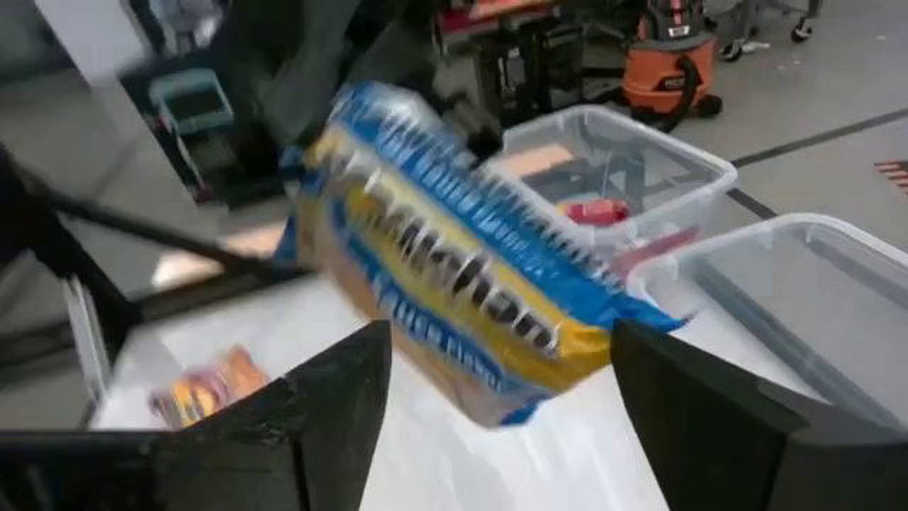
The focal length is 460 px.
I want to touch the packet located at [443, 253]. How should I move, in my own frame in millimetres? Positive means right and up and forward. [-14, 13, 22]
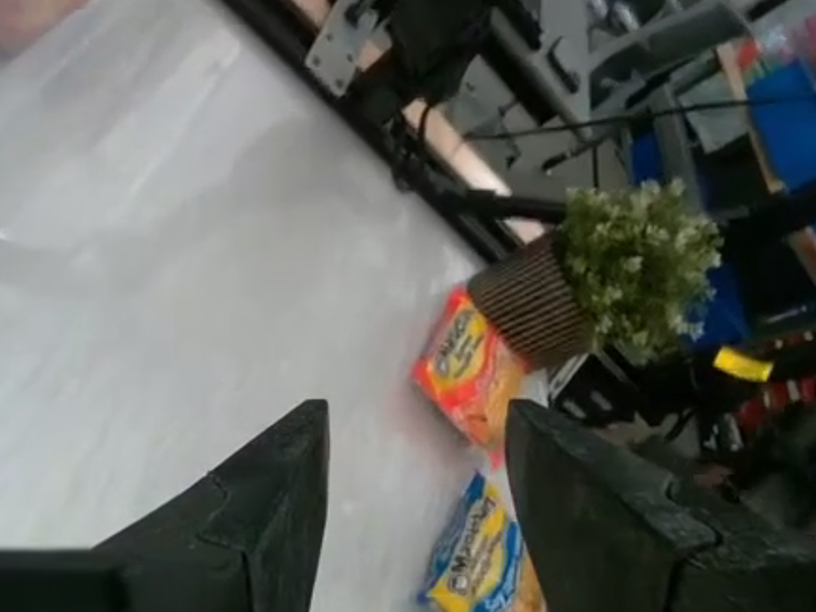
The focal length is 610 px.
I want to touch the packet located at [483, 592]. How should I move, in my own frame in millimetres? Positive means right and up and forward. [78, -290, 265]
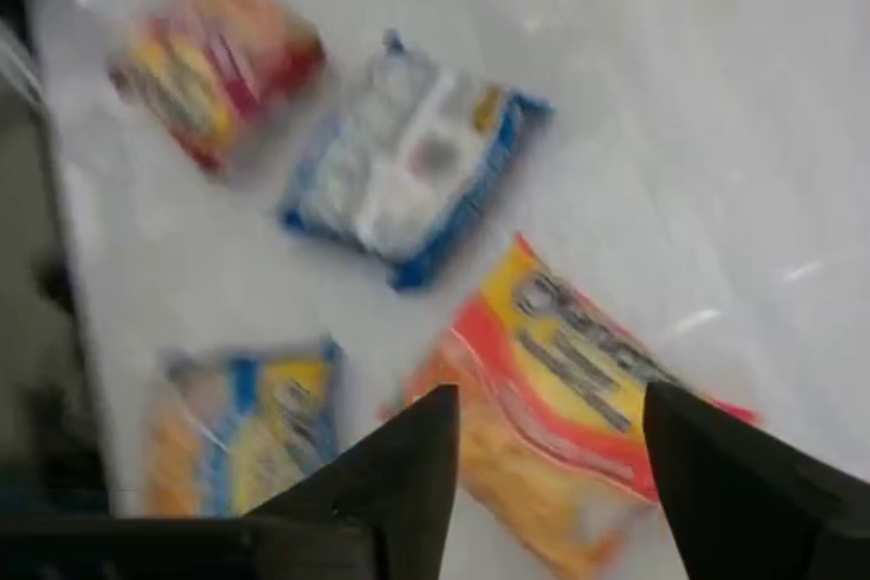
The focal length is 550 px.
I want to touch the packet located at [401, 168]. How should I move, in my own frame in millimetres? Use signs: + is right and up and forward. [-62, 23, 208]
